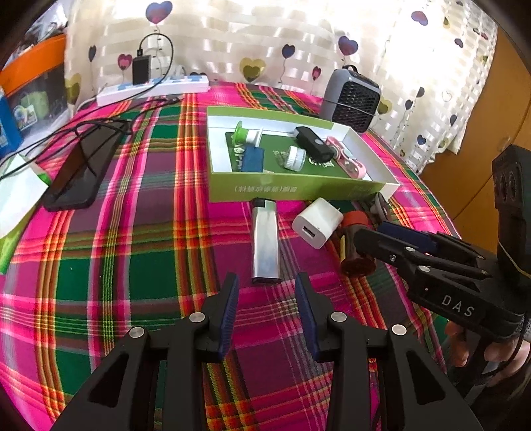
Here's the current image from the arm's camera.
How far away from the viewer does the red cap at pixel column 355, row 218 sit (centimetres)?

17.6 centimetres or so.

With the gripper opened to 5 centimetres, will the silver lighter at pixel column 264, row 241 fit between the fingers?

yep

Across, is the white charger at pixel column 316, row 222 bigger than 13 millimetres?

yep

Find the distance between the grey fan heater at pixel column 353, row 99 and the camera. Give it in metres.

The camera is 0.299 metres from the grey fan heater at pixel column 353, row 99.

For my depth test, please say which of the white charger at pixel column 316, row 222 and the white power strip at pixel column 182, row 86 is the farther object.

Probably the white power strip.

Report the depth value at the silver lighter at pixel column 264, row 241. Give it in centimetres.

The silver lighter at pixel column 264, row 241 sits about 15.8 centimetres away.

